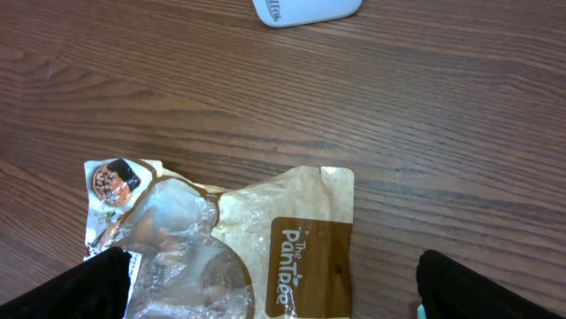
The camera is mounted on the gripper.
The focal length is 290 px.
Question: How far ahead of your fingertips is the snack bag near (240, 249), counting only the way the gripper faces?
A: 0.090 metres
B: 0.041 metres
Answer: A

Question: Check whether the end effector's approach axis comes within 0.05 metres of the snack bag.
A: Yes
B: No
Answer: B

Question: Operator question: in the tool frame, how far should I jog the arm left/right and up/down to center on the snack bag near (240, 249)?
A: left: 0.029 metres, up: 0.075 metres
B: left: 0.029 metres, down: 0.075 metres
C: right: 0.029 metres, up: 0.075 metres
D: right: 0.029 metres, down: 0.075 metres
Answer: B

